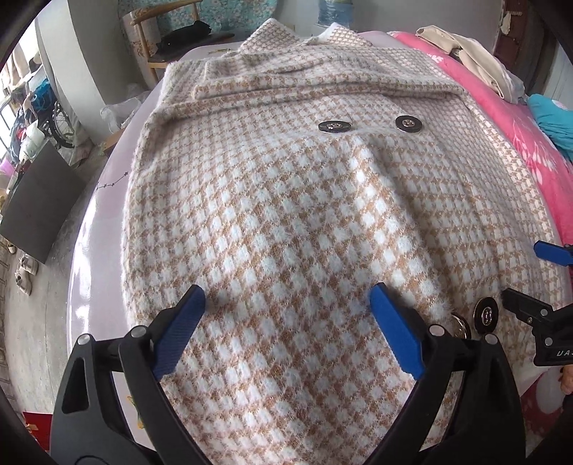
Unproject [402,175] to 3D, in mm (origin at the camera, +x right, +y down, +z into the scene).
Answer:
(79, -36, 134)

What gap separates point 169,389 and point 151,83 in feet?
5.716

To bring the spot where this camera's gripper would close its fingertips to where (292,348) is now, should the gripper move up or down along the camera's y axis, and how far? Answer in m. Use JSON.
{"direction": "down", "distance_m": 0.021}

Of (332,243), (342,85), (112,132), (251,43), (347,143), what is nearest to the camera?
(332,243)

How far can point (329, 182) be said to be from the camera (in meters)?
0.127

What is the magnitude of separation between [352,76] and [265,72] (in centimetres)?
9.6

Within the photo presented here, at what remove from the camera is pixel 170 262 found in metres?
0.121

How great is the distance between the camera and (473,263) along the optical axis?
0.347 ft

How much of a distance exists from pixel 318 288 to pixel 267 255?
0.097 feet

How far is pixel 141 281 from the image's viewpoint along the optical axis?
11.3 centimetres

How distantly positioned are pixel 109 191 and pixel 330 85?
0.828ft

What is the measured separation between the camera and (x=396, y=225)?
10.3cm

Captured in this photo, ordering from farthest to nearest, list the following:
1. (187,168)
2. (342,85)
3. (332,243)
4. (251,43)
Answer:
(251,43)
(342,85)
(187,168)
(332,243)

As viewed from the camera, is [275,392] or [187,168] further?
[187,168]

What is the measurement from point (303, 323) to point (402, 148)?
0.142m

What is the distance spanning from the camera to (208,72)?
202 millimetres

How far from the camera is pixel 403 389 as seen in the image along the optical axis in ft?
0.259

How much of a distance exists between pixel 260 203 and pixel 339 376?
0.329ft

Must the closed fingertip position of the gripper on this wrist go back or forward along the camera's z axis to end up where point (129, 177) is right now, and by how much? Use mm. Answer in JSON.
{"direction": "forward", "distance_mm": 30}

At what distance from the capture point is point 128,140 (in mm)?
205

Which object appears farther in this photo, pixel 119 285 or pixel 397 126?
pixel 397 126

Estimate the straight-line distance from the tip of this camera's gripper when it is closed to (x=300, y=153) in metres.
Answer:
0.083

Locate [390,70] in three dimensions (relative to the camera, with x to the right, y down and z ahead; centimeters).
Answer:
(14.1, -21.7, 22.2)

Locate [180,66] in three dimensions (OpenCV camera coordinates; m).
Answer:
(-0.165, -0.248, 0.240)

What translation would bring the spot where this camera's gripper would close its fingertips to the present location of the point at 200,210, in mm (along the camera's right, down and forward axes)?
(-56, -46, 4)

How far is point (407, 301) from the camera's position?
90 mm

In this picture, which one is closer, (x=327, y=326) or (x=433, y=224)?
(x=327, y=326)
